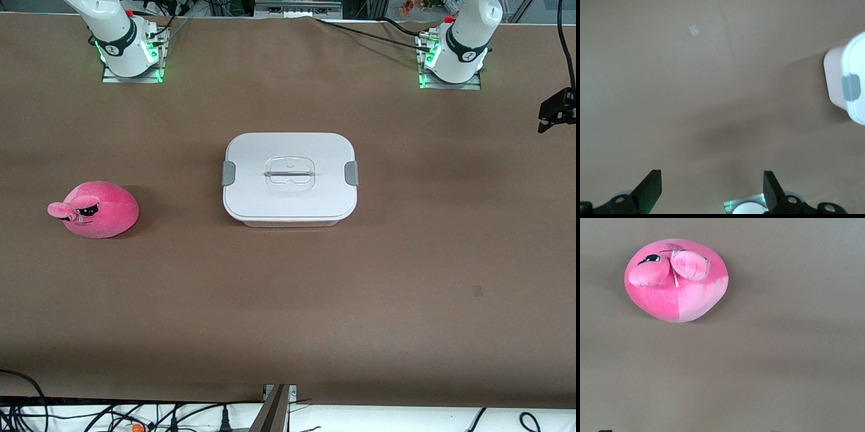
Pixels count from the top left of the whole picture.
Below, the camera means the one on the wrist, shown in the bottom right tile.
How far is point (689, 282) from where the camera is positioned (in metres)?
0.416

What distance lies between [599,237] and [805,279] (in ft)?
1.405

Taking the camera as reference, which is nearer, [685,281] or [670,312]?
[685,281]

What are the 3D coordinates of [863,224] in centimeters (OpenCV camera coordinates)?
(27.9, -19.9, 55.0)

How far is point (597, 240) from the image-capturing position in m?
0.531

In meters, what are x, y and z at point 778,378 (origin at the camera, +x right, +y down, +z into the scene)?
(0.135, 0.130, 0.646)

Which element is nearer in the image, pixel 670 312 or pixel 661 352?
pixel 670 312

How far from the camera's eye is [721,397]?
0.654 meters

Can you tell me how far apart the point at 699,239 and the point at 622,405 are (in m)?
0.436

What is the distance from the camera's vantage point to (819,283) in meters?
0.581

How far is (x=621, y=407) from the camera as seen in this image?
64.9 cm

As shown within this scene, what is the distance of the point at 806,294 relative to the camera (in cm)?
58.7

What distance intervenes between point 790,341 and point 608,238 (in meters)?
0.444

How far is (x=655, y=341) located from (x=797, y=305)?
12.80 inches

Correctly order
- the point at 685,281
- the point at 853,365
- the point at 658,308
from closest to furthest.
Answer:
the point at 685,281
the point at 658,308
the point at 853,365

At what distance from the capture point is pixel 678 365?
62.3cm

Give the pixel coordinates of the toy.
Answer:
[676,281]

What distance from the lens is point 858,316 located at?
0.608 metres
